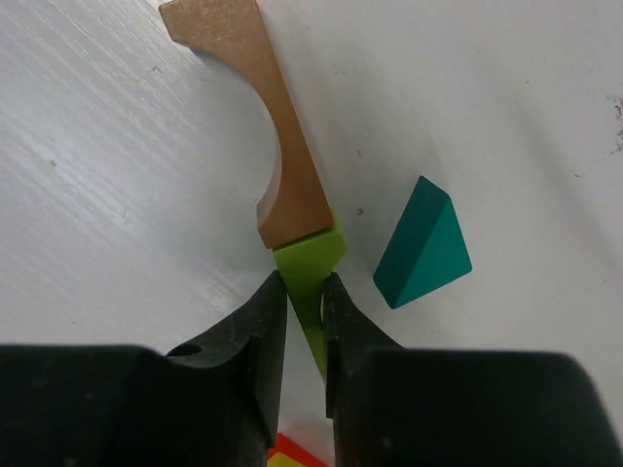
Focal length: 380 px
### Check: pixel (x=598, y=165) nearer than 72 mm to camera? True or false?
false

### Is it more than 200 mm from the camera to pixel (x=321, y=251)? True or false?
false

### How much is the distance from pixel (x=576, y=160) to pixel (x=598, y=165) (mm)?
12

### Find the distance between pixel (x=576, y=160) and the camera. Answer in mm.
159

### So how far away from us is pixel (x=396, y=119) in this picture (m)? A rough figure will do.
0.14

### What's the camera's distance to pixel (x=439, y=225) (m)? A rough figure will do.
0.13

